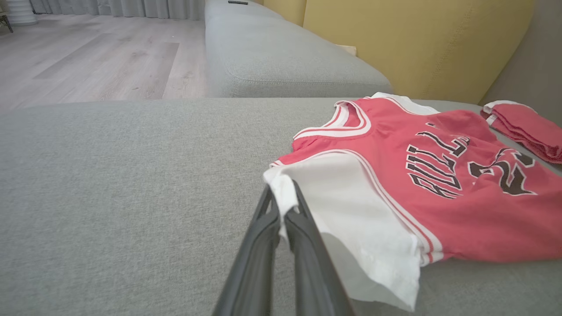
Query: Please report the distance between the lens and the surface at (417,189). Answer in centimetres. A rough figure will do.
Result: 20
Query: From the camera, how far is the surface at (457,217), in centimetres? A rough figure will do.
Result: 16
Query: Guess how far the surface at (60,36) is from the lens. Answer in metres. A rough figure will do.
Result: 1.76
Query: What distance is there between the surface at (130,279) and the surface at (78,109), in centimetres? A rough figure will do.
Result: 29
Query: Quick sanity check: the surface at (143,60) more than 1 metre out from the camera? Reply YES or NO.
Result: YES
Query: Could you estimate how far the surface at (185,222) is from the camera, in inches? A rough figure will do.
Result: 6
